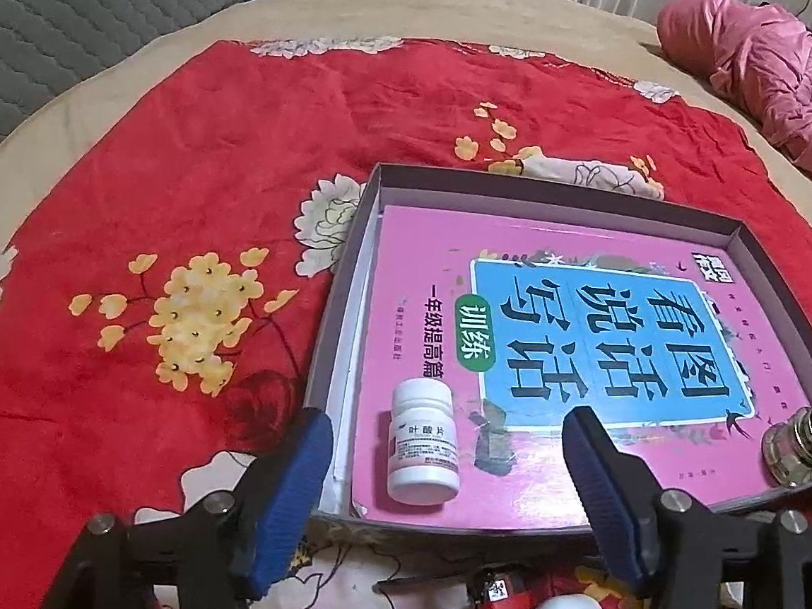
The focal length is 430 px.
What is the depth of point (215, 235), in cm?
24.2
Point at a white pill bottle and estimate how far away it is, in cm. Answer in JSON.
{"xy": [421, 431], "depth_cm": 15.5}
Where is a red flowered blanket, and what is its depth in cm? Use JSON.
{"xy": [135, 344], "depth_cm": 18.1}
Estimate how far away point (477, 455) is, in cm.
17.9
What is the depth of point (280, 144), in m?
0.325
